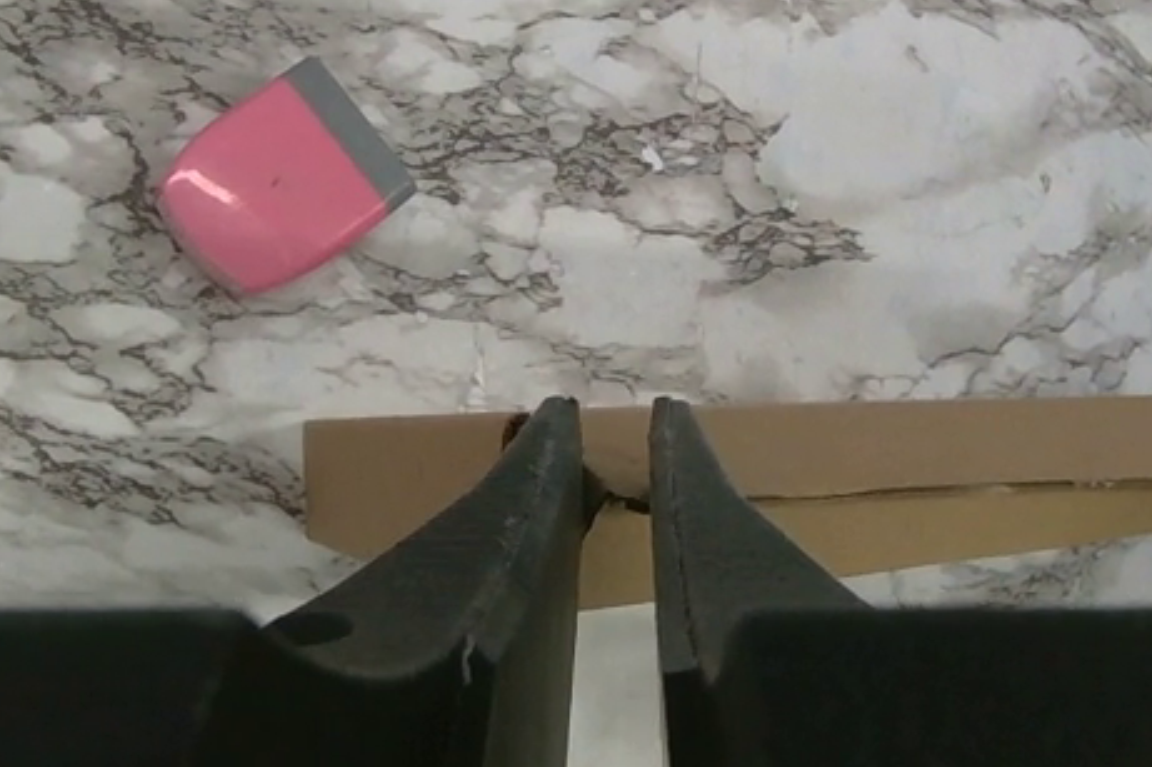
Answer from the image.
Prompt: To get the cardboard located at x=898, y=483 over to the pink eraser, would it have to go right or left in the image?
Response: left

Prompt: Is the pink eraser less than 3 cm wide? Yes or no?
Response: no

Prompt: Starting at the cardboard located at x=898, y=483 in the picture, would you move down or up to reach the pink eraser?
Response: up

